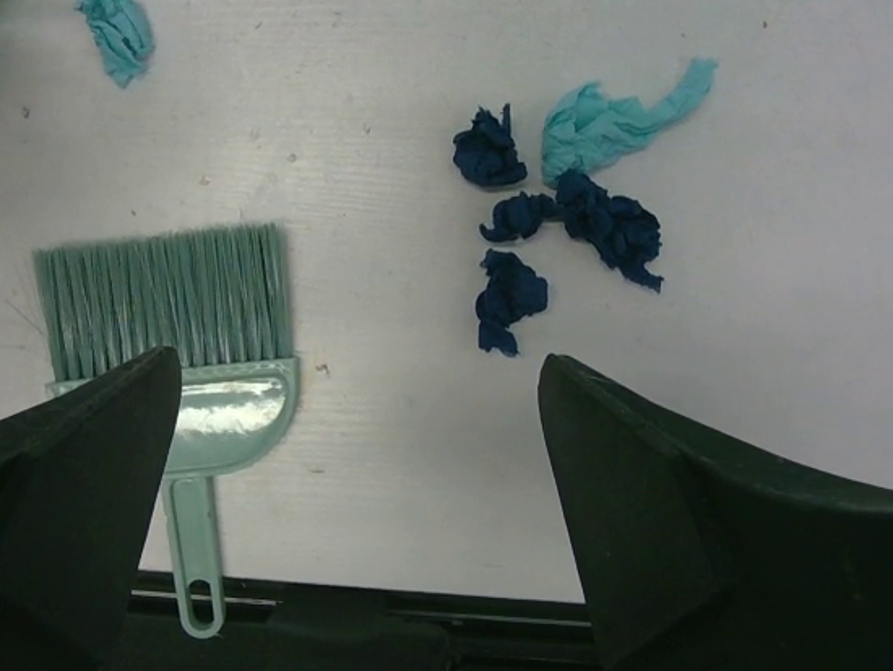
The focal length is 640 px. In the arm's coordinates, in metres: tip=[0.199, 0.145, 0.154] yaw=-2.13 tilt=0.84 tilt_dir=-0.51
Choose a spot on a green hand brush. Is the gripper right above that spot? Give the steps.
Green hand brush: pixel (197, 293)
Where the gripper would land: (378, 314)
Gap right in the image: about -0.087 m
Gap up in the image: about 0.009 m
Image right, in the arm's axes = (cos(yaw), sin(yaw)) = (cos(-2.13), sin(-2.13)) = (-0.531, -0.848)
Image up, in the arm's axes = (-sin(yaw), cos(yaw)) = (0.848, -0.531)
Move = gap right * image right + gap up * image up = -0.087 * (-0.531, -0.848) + 0.009 * (0.848, -0.531) = (0.054, 0.069) m
New position = tip + move = (0.199, 0.145) + (0.054, 0.069) = (0.253, 0.214) m
Length of the move = sqrt(0.054^2 + 0.069^2) = 0.088 m
Lined up (within 0.02 m)? 0.088 >= 0.02, so no
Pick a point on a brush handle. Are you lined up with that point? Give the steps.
Brush handle: pixel (189, 501)
Where the gripper would land: (378, 314)
Gap right in the image: about -0.091 m
Gap up in the image: about -0.091 m
Image right, in the arm's axes = (cos(yaw), sin(yaw)) = (cos(-2.13), sin(-2.13)) = (-0.531, -0.848)
Image up, in the arm's axes = (-sin(yaw), cos(yaw)) = (0.848, -0.531)
Move = gap right * image right + gap up * image up = -0.091 * (-0.531, -0.848) + (-0.091) * (0.848, -0.531) = (-0.029, 0.125) m
New position = tip + move = (0.199, 0.145) + (-0.029, 0.125) = (0.170, 0.270) m
Length of the move = sqrt((-0.029)^2 + 0.125^2) = 0.128 m
Lined up (within 0.02 m)? 0.128 >= 0.02, so no
